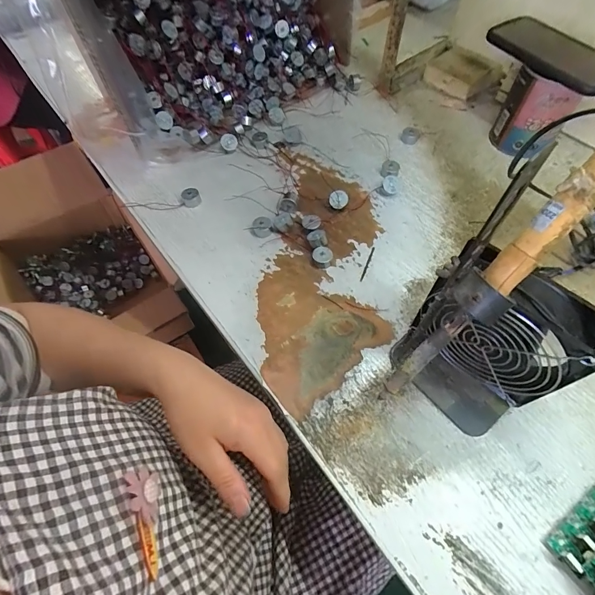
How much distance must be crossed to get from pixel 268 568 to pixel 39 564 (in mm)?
290

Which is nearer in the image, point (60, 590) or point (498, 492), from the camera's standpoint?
point (60, 590)

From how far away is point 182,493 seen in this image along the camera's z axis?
27.2 cm

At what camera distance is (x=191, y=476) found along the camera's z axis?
339mm

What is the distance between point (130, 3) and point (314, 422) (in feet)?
1.875

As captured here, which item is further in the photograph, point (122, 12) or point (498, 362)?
point (122, 12)

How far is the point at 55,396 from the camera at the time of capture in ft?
0.781

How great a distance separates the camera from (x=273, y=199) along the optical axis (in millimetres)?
463

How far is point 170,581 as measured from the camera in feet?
0.731

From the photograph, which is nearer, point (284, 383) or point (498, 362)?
point (498, 362)

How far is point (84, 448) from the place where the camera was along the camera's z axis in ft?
0.756

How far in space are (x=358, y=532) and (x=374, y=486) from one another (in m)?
0.177

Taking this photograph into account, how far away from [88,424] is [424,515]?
0.269 m

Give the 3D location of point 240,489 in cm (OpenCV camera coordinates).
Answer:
(-4.3, 14.6, 26.7)

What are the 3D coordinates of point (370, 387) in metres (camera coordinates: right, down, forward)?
(0.072, 0.088, 0.344)

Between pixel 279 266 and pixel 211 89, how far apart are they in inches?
13.17

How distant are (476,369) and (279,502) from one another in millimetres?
207

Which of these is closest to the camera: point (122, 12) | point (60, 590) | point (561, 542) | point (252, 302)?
point (60, 590)

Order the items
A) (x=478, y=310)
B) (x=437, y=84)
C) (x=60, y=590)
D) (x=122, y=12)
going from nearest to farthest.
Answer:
1. (x=60, y=590)
2. (x=478, y=310)
3. (x=122, y=12)
4. (x=437, y=84)

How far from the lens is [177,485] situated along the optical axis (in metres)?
0.272

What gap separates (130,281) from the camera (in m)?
0.851

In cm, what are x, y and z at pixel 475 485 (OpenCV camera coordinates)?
(15.1, 16.0, 29.8)

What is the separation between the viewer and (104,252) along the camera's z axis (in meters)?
0.845
